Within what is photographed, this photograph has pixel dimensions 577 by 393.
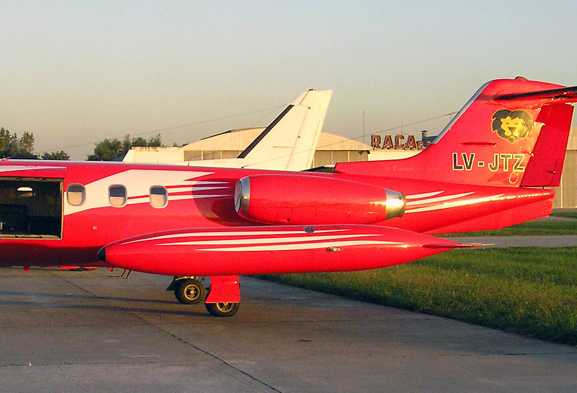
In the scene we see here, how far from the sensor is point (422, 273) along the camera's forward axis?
19.1 meters

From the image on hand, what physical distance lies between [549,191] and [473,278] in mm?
2779

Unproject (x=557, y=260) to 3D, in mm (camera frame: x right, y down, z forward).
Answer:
(7746, 1873, 24201)

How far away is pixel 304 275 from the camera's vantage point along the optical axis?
20.0 metres

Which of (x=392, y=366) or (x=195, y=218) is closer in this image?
(x=392, y=366)

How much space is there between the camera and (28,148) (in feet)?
248

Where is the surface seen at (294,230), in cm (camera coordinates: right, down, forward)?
(9, 54, 1279)

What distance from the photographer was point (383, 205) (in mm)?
14342

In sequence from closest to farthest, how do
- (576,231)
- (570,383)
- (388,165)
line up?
(570,383)
(388,165)
(576,231)

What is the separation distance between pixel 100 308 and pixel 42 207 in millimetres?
2084

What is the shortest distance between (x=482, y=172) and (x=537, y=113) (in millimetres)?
1476

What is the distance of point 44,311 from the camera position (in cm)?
1378

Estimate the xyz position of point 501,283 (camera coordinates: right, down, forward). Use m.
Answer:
(4.34, 1.79, 17.01)

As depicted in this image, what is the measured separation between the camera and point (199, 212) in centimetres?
1419

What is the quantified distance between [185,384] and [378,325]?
511 centimetres

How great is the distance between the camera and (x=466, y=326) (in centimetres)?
1262

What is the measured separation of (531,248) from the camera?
2918 centimetres

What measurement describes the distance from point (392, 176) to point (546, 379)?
6810 mm

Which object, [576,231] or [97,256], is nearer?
[97,256]

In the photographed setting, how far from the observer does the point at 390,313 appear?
1409 centimetres

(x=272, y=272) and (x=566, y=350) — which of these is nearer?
(x=566, y=350)

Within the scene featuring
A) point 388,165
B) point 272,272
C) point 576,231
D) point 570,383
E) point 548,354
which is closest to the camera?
point 570,383

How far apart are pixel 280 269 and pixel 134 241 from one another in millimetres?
2311
